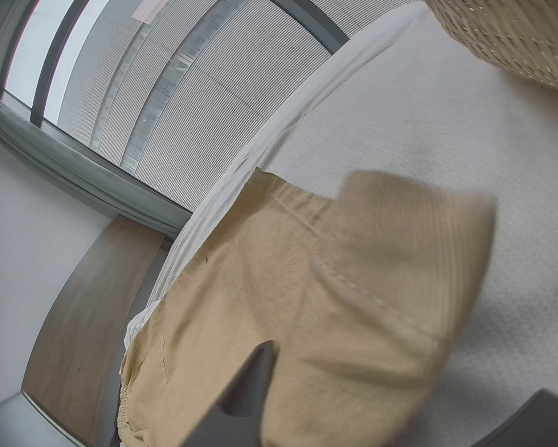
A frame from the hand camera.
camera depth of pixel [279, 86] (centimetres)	92.3
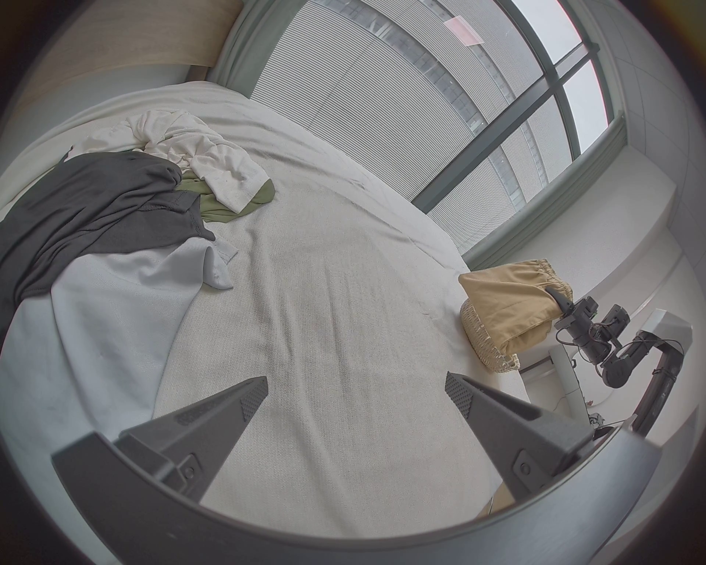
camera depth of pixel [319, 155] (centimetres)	62.9
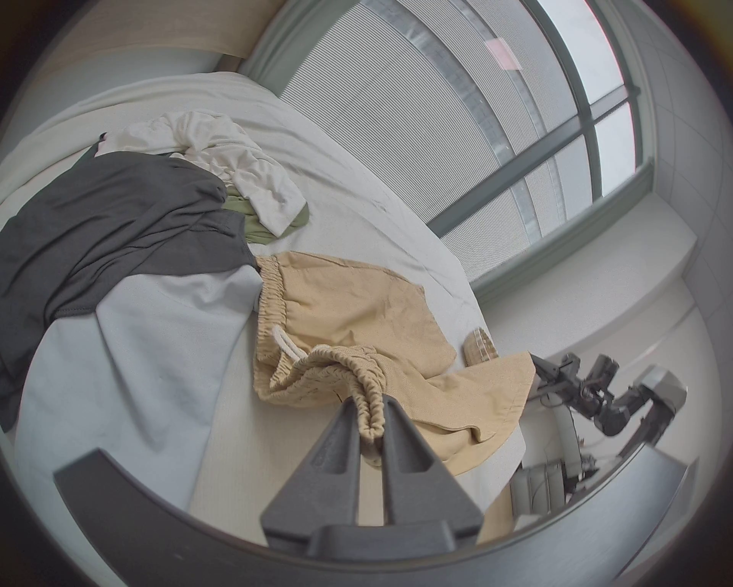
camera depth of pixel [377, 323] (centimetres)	32.7
